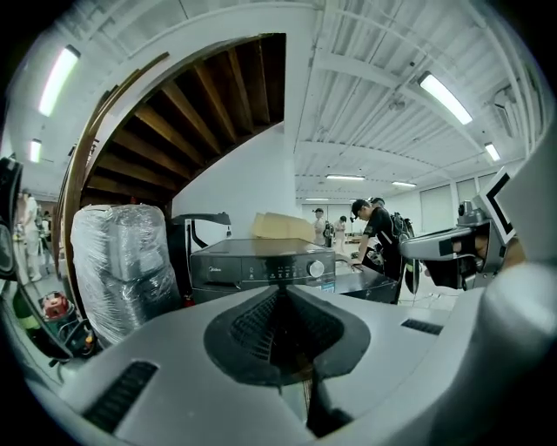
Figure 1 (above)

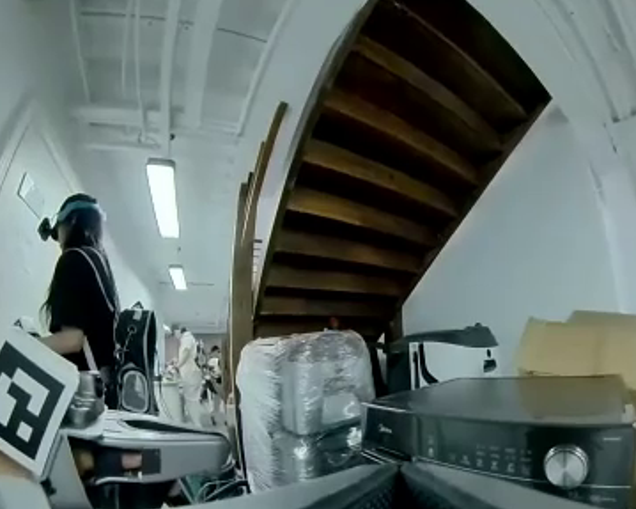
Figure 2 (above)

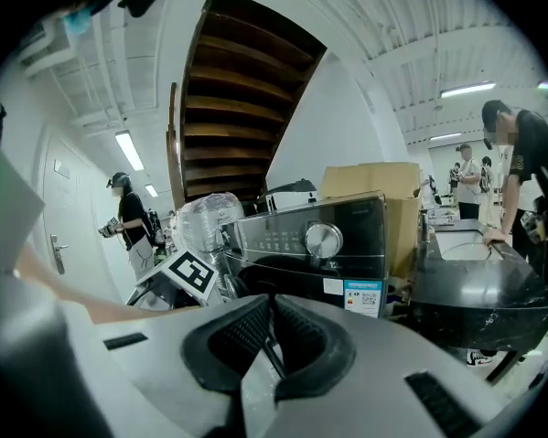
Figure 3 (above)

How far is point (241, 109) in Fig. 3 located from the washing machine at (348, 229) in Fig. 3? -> That's roughly 155.8 centimeters.
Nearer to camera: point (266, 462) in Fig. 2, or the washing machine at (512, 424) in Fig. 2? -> It looks like the washing machine at (512, 424) in Fig. 2 is nearer.
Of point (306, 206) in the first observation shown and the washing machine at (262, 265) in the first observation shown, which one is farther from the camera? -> I'd go with point (306, 206) in the first observation shown.
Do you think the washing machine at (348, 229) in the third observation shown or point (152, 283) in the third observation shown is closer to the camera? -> Point (152, 283) in the third observation shown is closer to the camera.
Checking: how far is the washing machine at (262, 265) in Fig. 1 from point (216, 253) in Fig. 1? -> Roughly 18.1 centimeters.
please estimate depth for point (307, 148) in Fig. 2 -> Roughly 137.3 centimeters.
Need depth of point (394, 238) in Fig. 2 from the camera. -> Around 186.0 centimeters.
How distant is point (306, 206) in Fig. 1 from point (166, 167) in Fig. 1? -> Straight line: 511.4 centimeters.
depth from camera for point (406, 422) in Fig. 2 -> About 44.0 centimeters from the camera.
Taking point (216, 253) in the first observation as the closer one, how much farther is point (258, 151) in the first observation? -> Estimated 119.8 centimeters.
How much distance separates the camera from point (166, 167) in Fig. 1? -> Close to 111.5 centimeters.
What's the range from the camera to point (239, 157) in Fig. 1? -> I'd say 163.7 centimeters.
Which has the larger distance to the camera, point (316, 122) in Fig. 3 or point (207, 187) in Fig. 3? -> The farther one is point (207, 187) in Fig. 3.
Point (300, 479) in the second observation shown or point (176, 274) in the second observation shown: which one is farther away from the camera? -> My answer is point (176, 274) in the second observation shown.
